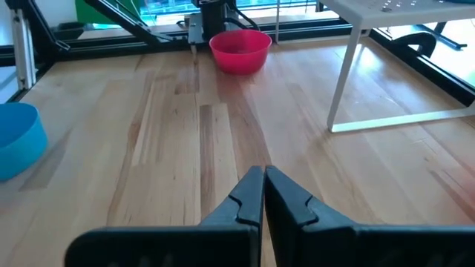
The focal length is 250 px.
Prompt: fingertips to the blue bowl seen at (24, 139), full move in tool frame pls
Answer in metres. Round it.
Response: left: 0.27 meters, down: 0.05 meters, forward: 0.17 meters

